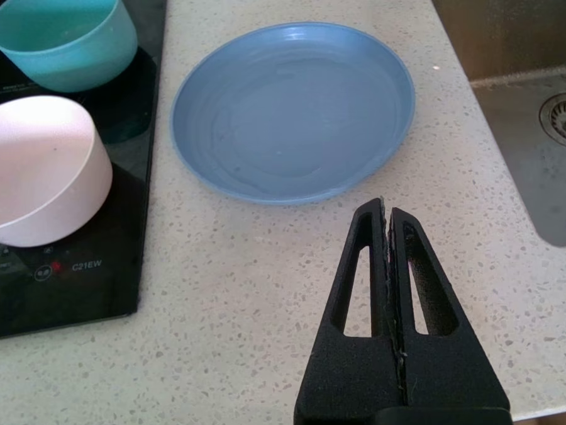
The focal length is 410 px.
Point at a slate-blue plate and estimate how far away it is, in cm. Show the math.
Location: (292, 109)
Endpoints: (171, 131), (414, 96)
Apparent size = √((414 − 171)² + (131 − 96)²) = 246 px
Real size ≈ 19.7 cm
Depth = focal length × real size ÷ apparent size = 410 × 19.7 ÷ 246 = 32.8 cm
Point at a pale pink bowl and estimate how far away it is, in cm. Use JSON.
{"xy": [17, 170], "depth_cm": 32.8}
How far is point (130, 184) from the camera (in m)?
0.327
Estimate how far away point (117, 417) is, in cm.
24.8
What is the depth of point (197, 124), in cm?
34.2
